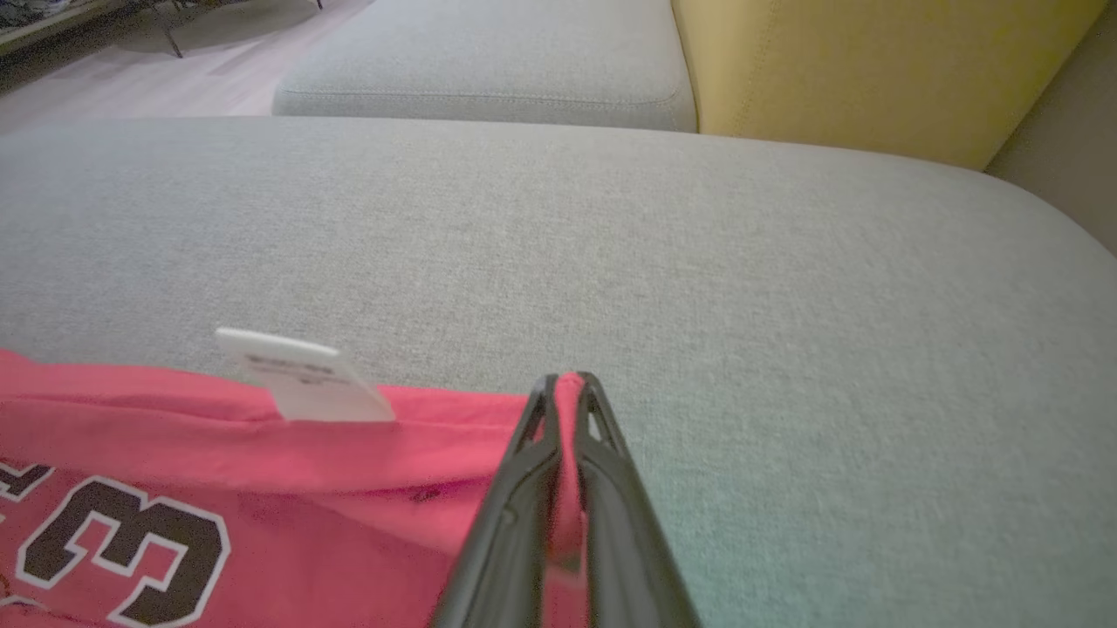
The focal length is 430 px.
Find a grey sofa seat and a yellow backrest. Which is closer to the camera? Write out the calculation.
Grey sofa seat: pixel (572, 62), depth ≈ 52.0 cm
Yellow backrest: pixel (905, 77), depth ≈ 38.9 cm
Comparison: 38.9 < 52.0
Closer to the camera: yellow backrest
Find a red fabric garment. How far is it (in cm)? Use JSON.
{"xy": [211, 513], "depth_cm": 15.7}
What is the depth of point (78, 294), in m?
0.226
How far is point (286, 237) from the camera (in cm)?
25.0
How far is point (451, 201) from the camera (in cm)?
27.1
